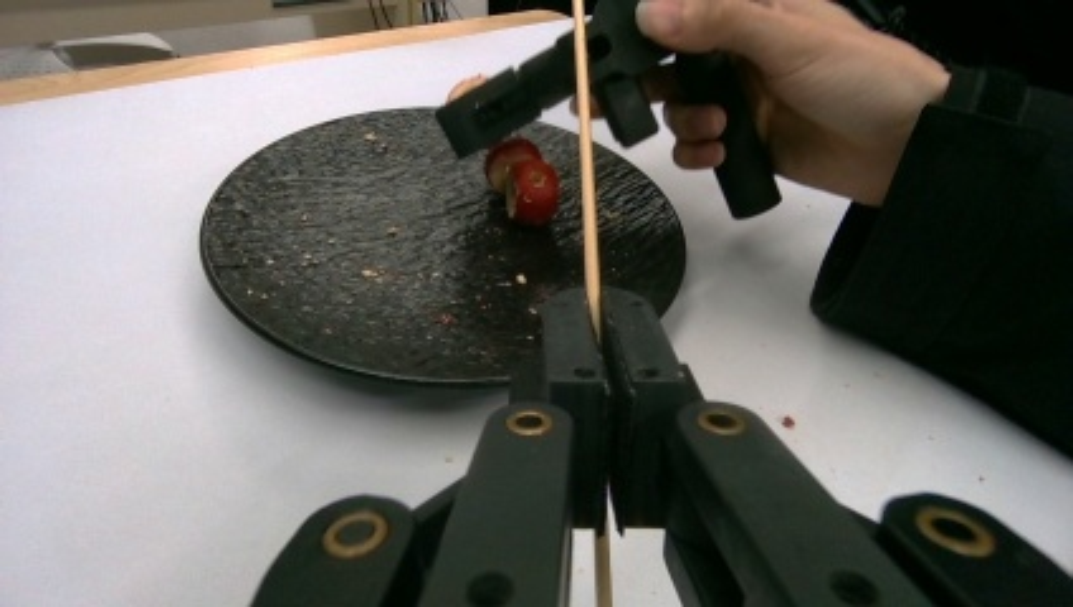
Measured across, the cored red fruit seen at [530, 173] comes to 0.9 in.
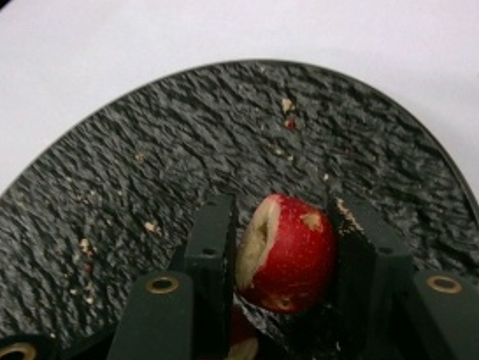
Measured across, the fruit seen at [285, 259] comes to 0.9 in.
